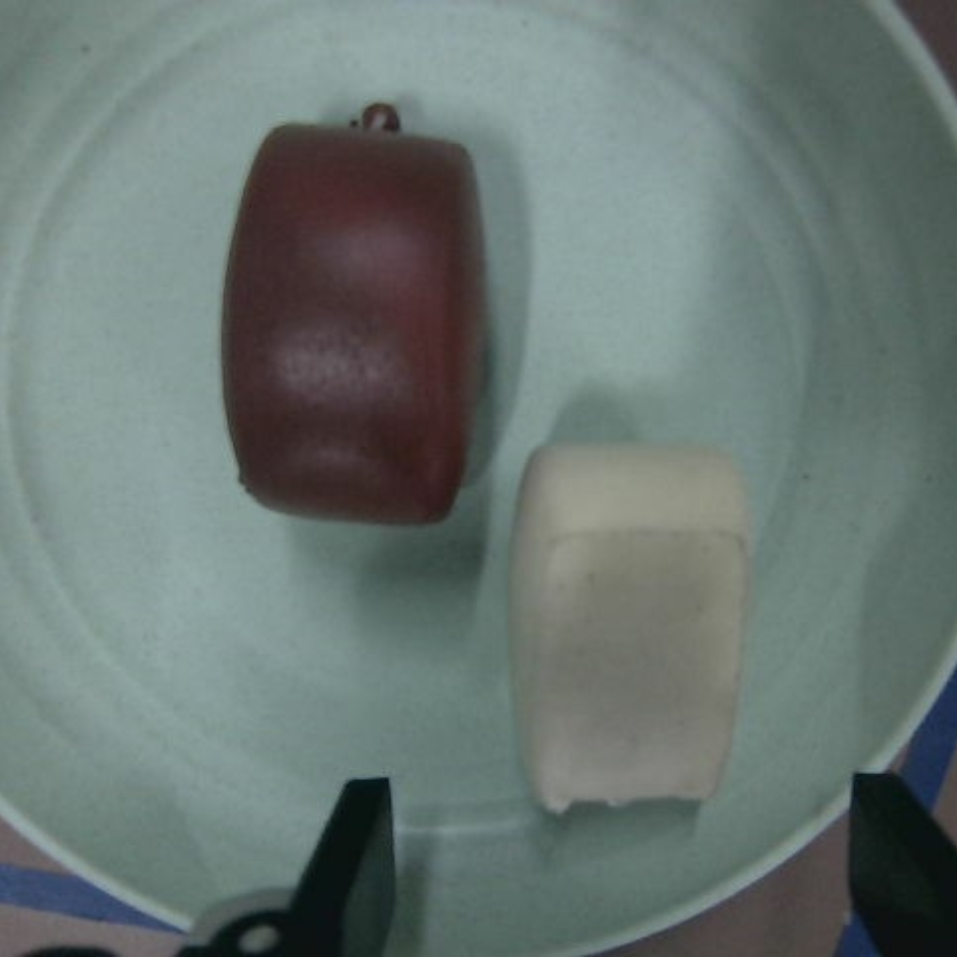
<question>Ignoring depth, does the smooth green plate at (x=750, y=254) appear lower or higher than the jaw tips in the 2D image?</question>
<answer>Higher</answer>
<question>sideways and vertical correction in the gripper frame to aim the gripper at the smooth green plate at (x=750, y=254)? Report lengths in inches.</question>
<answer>Right 1.0 in / up 3.8 in</answer>
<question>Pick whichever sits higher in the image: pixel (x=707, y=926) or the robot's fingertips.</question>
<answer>The robot's fingertips</answer>
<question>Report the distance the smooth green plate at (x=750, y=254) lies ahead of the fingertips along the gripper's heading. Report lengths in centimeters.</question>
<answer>1.5 cm</answer>
